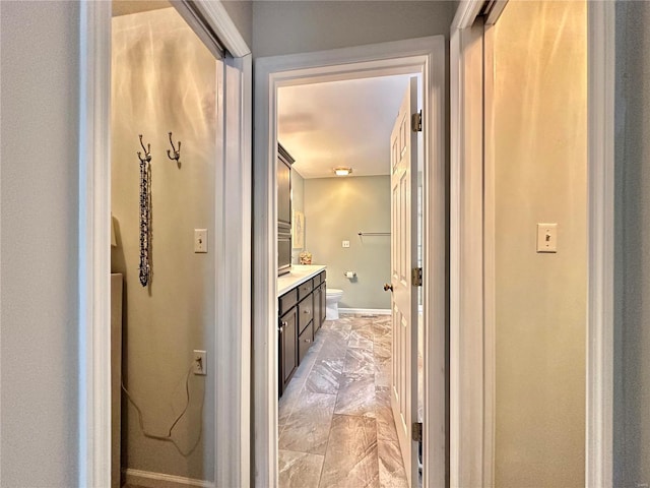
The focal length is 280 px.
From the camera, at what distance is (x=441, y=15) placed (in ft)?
3.86

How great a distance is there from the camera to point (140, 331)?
1468 mm

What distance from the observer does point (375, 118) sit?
2.77m

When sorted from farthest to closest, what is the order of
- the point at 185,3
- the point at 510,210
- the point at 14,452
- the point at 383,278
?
the point at 383,278 > the point at 510,210 > the point at 185,3 > the point at 14,452

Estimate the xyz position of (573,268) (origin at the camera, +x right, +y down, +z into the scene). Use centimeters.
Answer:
(98, 10, 110)

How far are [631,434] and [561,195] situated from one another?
0.97m

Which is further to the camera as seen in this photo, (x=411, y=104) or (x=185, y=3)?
(x=411, y=104)

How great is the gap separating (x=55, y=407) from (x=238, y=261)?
30.0 inches

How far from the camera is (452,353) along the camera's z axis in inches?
43.9

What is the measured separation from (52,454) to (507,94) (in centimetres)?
169

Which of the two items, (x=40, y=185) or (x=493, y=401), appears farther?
(x=493, y=401)

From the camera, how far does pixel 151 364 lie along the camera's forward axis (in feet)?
4.80

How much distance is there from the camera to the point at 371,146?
11.9 ft

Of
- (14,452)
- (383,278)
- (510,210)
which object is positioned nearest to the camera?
(14,452)

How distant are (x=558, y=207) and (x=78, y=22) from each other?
60.8 inches

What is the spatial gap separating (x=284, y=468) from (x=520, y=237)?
1.71 metres

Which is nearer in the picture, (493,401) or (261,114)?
(493,401)

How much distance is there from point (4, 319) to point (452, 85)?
4.70 ft

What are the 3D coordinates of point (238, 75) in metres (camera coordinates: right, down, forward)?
(-0.39, -0.75, 1.24)

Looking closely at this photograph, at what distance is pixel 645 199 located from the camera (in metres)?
0.40

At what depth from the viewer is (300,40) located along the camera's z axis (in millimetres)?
1294

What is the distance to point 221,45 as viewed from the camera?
1.18m

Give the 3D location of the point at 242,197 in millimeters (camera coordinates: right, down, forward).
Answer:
(-371, -207, 1244)
